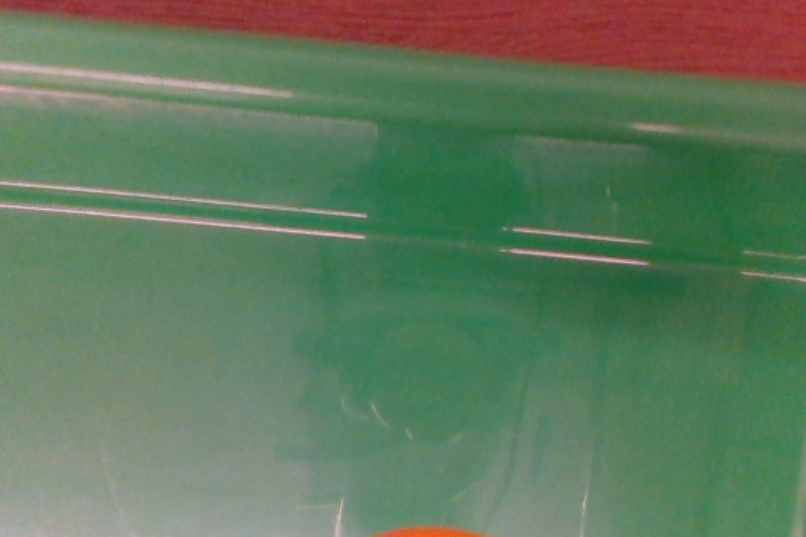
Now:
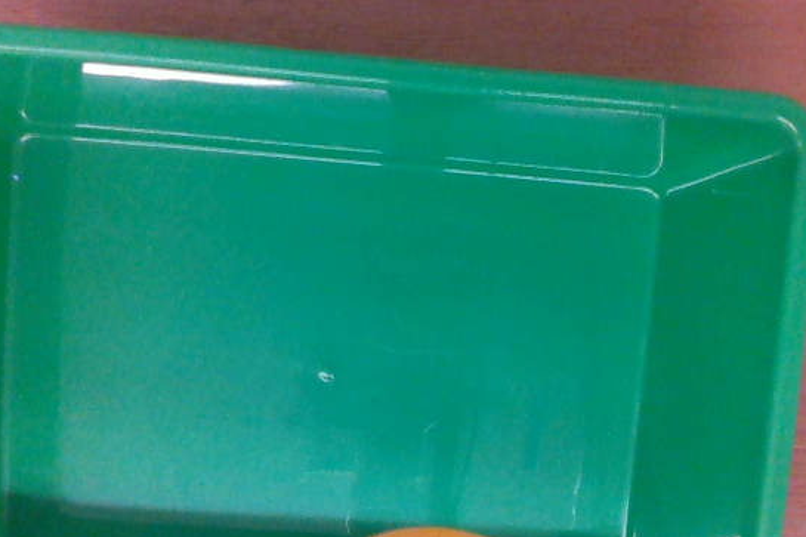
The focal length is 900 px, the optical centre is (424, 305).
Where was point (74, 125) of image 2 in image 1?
out of view
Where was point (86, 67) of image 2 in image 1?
out of view
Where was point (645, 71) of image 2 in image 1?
out of view
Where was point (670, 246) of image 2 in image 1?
out of view
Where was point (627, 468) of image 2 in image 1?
out of view
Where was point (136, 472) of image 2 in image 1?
out of view
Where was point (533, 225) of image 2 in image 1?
[608, 339]
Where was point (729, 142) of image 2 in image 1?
out of view
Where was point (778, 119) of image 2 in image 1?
out of view
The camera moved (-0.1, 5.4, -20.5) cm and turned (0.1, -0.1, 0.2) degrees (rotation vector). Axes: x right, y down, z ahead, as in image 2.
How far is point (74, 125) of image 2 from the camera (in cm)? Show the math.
Same point in image 1: out of view, so can't triangulate
Depth by eye ≈ 47.9 cm
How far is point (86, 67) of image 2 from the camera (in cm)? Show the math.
Same point in image 1: out of view, so can't triangulate
Depth by eye ≈ 36.8 cm
